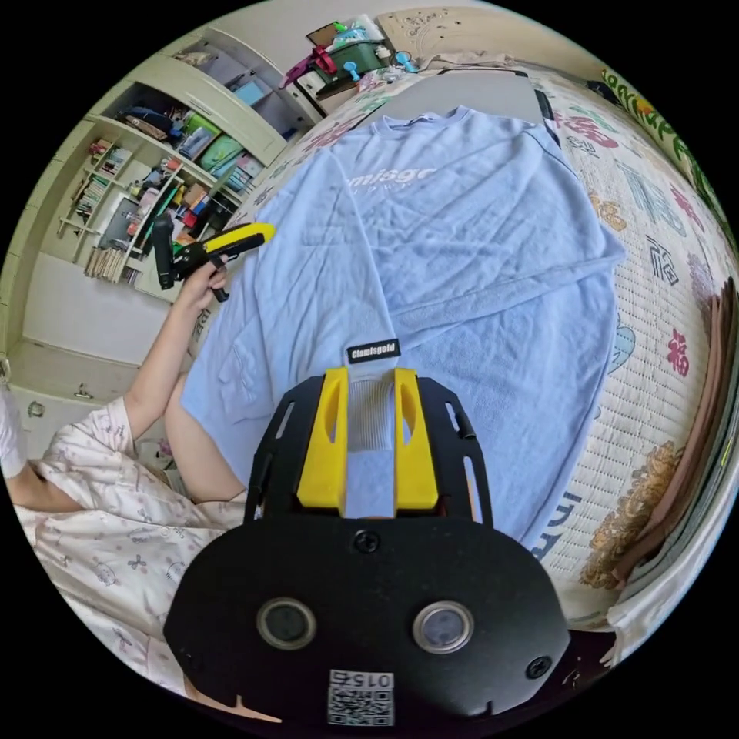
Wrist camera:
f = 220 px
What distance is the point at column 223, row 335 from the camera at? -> 36.4 cm
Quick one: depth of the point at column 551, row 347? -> 14.6 cm
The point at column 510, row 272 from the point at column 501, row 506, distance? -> 20.6 cm
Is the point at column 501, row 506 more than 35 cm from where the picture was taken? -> no
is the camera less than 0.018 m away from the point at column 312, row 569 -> no
